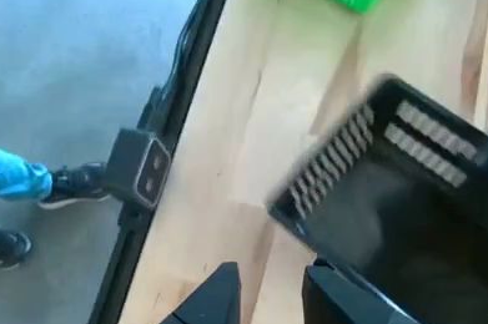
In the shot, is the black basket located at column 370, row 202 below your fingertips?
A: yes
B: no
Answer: B
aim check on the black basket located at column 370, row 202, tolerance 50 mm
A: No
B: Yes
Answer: A
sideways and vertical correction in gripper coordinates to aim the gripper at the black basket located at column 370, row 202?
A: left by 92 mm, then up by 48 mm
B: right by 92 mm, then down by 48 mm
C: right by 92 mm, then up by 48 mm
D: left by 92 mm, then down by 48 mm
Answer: B
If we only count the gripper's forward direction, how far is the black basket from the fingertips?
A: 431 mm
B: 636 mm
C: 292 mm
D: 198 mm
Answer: D
